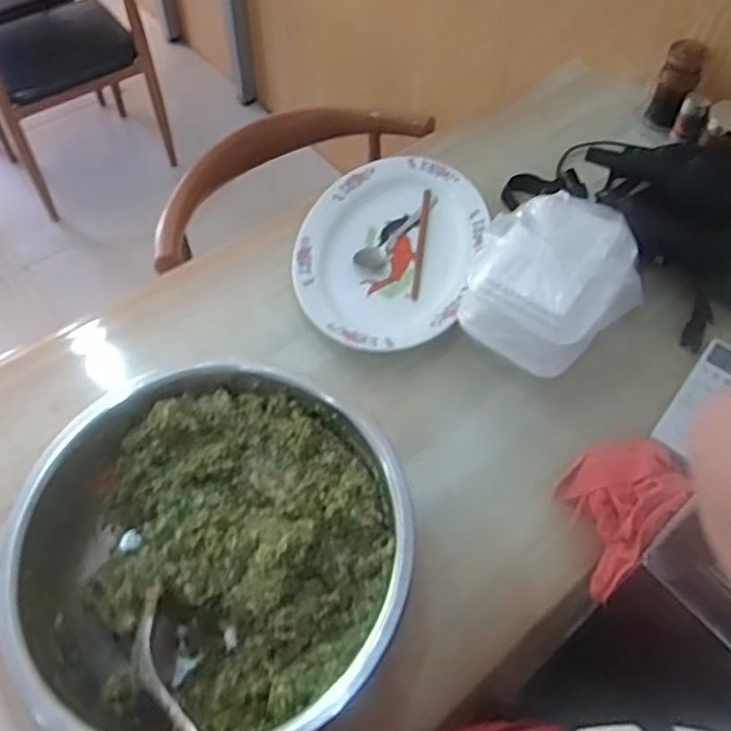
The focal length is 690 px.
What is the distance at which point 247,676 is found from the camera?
2.013 feet

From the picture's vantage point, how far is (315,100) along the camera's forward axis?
7.005ft

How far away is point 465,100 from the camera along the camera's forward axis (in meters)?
1.655

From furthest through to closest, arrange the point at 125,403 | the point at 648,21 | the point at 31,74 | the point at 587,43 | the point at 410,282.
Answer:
the point at 31,74 > the point at 587,43 > the point at 648,21 > the point at 410,282 > the point at 125,403

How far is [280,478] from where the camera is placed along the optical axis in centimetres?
67.5

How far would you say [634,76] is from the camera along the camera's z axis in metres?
1.248

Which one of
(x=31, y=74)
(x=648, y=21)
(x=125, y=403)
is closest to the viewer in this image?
(x=125, y=403)

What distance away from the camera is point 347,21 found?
1804 mm

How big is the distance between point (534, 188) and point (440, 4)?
704mm

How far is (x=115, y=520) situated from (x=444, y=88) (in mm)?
1378

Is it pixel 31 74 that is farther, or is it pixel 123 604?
pixel 31 74

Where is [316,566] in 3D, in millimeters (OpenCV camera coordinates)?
(-44, 174, 640)

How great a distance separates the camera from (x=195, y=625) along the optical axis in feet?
2.063

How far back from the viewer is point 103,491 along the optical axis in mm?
706

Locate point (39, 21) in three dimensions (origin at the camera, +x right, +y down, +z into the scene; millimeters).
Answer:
(-1125, -1183, 2200)

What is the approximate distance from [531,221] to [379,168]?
1.016ft

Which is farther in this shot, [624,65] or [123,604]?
[624,65]

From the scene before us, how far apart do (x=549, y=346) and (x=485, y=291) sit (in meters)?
0.101

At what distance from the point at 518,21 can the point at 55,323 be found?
1464 mm

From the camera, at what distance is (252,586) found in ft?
2.093

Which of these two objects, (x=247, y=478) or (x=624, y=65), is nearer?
(x=247, y=478)

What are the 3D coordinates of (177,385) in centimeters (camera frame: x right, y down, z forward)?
(-19.7, 1.8, 72.7)

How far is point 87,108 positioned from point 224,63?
53.3cm
